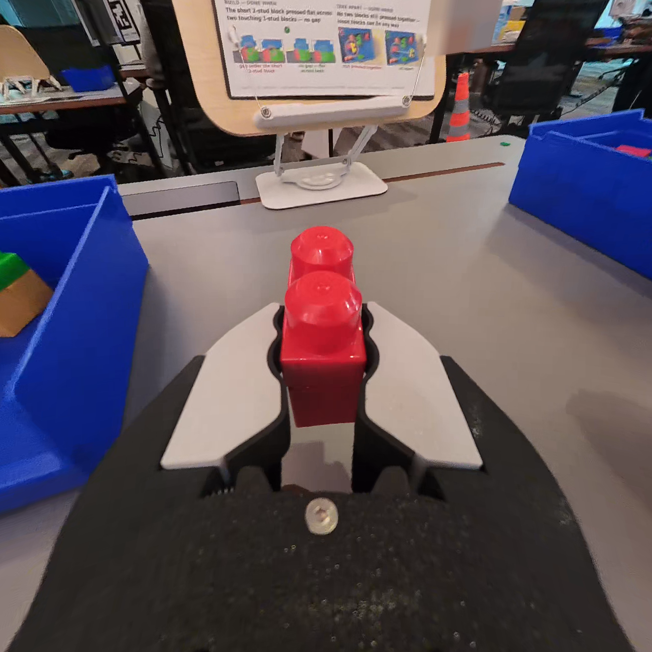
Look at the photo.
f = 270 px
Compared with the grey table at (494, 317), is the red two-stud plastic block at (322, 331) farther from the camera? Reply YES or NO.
NO.
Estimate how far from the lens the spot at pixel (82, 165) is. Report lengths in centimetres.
The camera is 281.3 centimetres from the spot at pixel (82, 165).
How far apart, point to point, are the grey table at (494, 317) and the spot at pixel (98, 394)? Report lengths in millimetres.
Roughly 342 millimetres.
